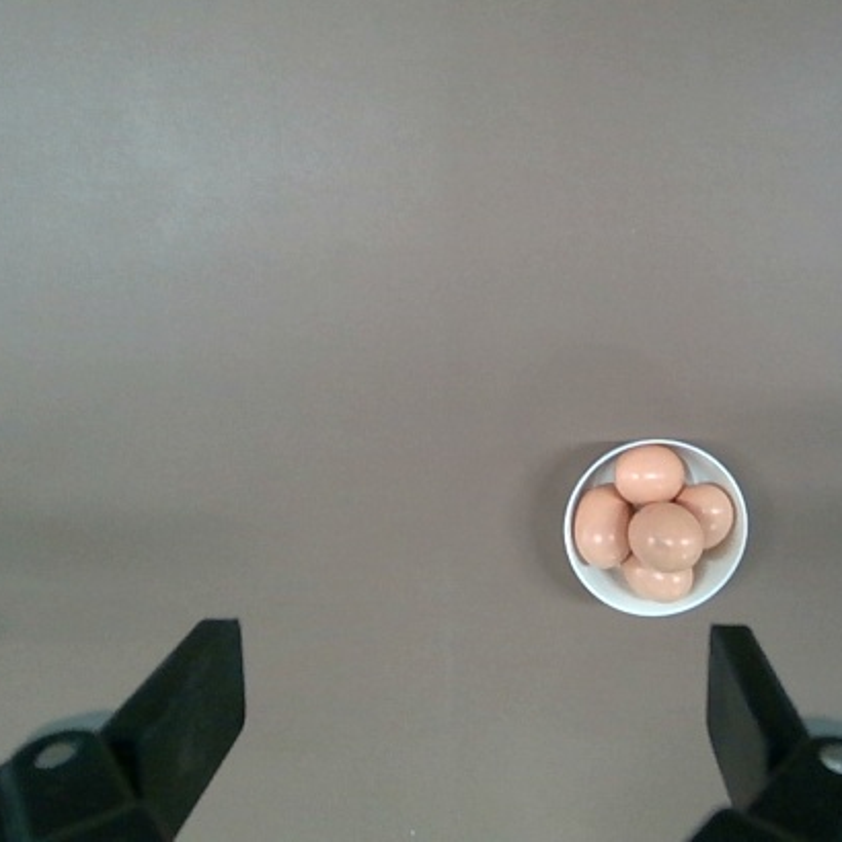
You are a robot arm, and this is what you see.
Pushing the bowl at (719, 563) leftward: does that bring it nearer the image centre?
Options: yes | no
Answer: yes
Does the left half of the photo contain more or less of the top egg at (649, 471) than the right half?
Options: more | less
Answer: less
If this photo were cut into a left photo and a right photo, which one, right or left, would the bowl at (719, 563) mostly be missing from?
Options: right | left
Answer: left
